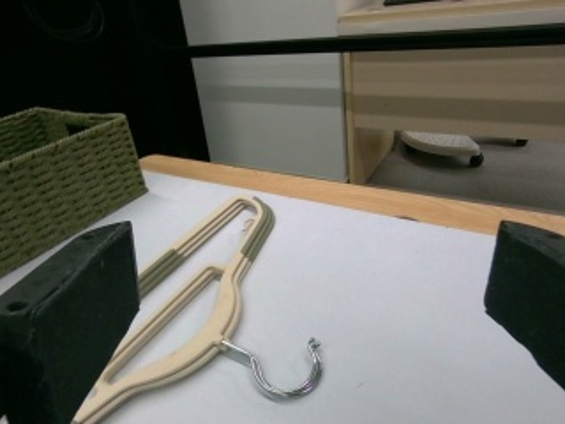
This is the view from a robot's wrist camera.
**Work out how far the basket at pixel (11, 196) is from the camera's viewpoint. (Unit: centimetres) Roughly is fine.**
approx. 43 centimetres

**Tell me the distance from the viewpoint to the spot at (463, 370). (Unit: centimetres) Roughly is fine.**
approx. 27 centimetres

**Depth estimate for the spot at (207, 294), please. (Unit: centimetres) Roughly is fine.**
approx. 37 centimetres

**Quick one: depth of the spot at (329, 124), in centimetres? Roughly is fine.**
approx. 158 centimetres

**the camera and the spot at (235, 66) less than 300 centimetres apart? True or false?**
true

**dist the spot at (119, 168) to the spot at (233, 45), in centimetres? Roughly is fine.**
approx. 90 centimetres

